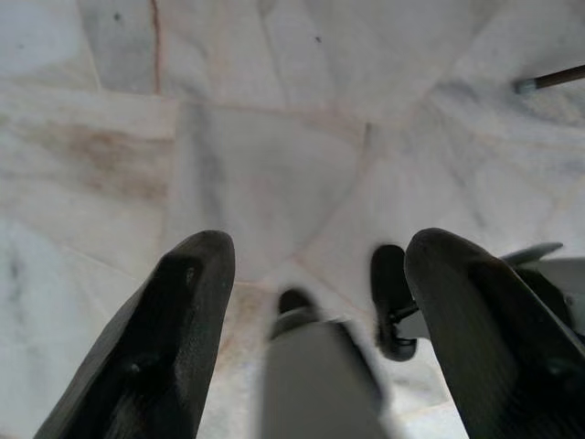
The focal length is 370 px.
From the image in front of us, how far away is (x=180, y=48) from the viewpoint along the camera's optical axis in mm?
688

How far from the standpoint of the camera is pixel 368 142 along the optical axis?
682 millimetres

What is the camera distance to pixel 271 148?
675 millimetres

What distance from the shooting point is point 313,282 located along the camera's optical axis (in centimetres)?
65.5

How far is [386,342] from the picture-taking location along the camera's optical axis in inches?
24.52

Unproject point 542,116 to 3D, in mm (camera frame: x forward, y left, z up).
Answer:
(703, -471, 198)

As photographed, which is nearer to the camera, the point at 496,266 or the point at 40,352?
the point at 496,266

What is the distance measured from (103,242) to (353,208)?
1.465 ft

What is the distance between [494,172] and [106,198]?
0.71 m

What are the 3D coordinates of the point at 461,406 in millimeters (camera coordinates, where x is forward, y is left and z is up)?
(83, -37, -42)

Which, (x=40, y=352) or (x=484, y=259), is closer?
(x=484, y=259)

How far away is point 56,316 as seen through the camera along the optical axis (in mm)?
642

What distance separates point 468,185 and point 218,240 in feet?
2.22

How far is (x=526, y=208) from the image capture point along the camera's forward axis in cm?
68.3

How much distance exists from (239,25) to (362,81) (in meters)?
0.26

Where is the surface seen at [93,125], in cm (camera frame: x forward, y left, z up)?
(67.0, 36.7, 17.2)

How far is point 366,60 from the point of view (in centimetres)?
70.0

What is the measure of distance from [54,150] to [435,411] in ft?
2.68

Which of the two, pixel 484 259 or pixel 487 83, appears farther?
pixel 487 83

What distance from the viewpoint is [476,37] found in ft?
2.35

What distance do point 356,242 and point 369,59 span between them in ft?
1.14
